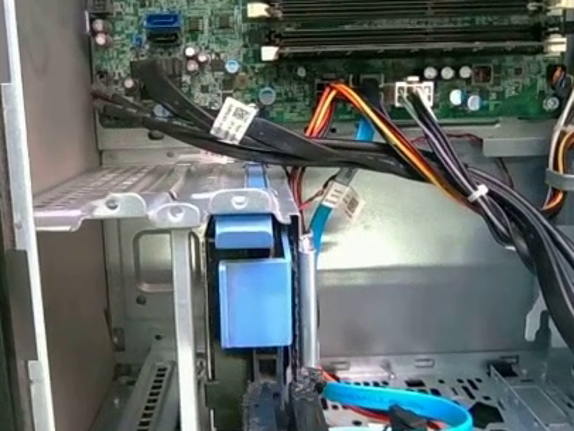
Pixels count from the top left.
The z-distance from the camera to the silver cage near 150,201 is 0.16 m.
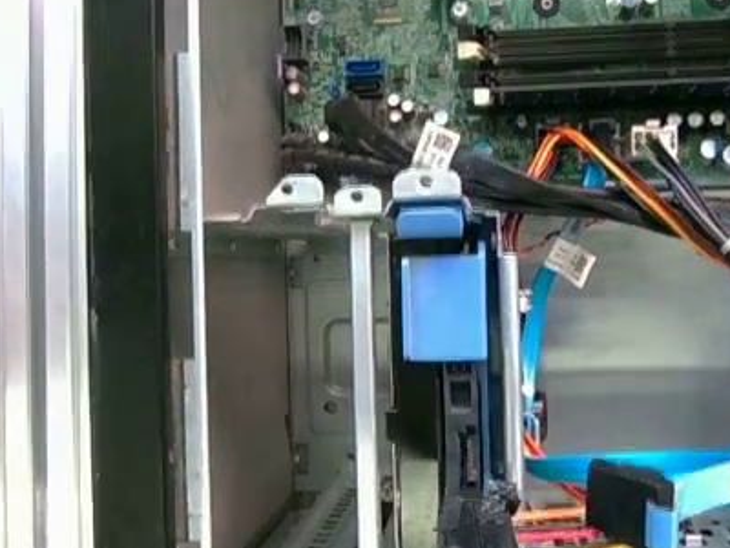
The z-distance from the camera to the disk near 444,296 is 0.18 m.
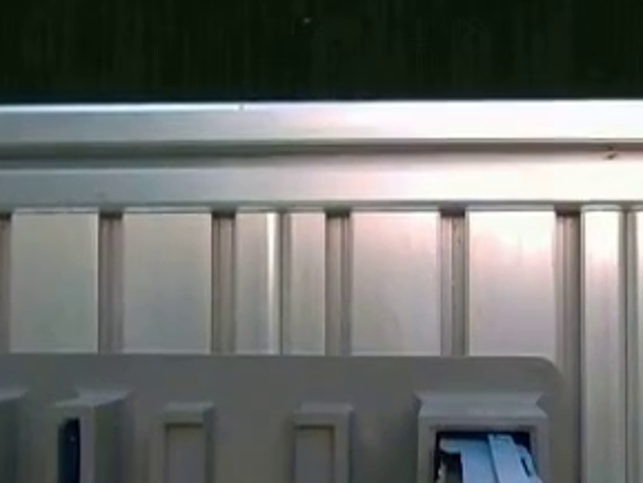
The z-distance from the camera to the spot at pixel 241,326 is 0.31 m.
